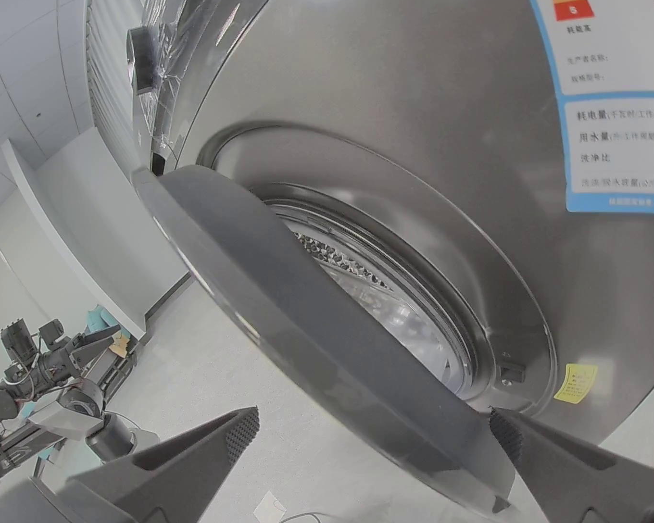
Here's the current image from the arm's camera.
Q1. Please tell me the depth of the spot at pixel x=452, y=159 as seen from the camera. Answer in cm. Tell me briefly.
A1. About 7.6 centimeters.

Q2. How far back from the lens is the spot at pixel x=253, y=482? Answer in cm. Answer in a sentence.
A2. I'd estimate 61.7 centimeters.

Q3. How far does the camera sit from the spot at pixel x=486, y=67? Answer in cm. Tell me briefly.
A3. Roughly 5.0 centimeters.

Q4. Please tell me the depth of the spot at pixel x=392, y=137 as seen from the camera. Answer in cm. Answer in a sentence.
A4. The depth is 8.6 centimeters.

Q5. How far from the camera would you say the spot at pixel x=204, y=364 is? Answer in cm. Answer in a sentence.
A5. It's about 139.3 centimeters away.

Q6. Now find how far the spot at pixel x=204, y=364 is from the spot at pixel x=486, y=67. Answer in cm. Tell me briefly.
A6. Somewhere around 169.8 centimeters.

